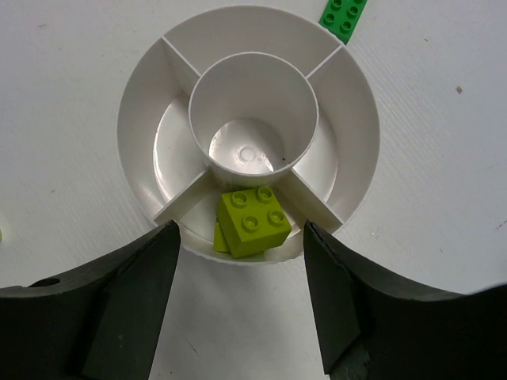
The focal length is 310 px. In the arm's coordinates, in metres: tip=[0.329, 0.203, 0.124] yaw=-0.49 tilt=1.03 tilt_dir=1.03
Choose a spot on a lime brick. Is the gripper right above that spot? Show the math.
Lime brick: at (253, 222)
Going straight down, the gripper lands at: (240, 229)
Gap right in the image ≈ 0.007 m
Gap up in the image ≈ 0.004 m
Image right, in the arm's axes = (cos(yaw), sin(yaw)) = (cos(-0.49), sin(-0.49)) = (0.882, -0.471)
Image up, in the arm's axes = (-sin(yaw), cos(yaw)) = (0.471, 0.882)
Move = gap right * image right + gap up * image up = 0.007 * (0.882, -0.471) + 0.004 * (0.471, 0.882) = (0.008, 0.000) m
Goal = tip + move = (0.329, 0.203) + (0.008, 0.000) = (0.337, 0.203) m
Distance to move = sqrt(0.008^2 + 0.000^2) = 0.008 m
Lined up (within 0.02 m)? 0.008 < 0.02, so yes
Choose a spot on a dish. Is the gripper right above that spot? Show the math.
Dish: at (159, 127)
Going straight down, the gripper lands at: (240, 229)
Gap right in the image ≈ -0.060 m
Gap up in the image ≈ 0.079 m
Image right, in the arm's axes = (cos(yaw), sin(yaw)) = (cos(-0.49), sin(-0.49)) = (0.882, -0.471)
Image up, in the arm's axes = (-sin(yaw), cos(yaw)) = (0.471, 0.882)
Move = gap right * image right + gap up * image up = -0.060 * (0.882, -0.471) + 0.079 * (0.471, 0.882) = (-0.016, 0.098) m
Goal = tip + move = (0.329, 0.203) + (-0.016, 0.098) = (0.313, 0.301) m
Distance to move = sqrt((-0.016)^2 + 0.098^2) = 0.099 m
Lined up (within 0.02 m)? 0.099 >= 0.02, so no
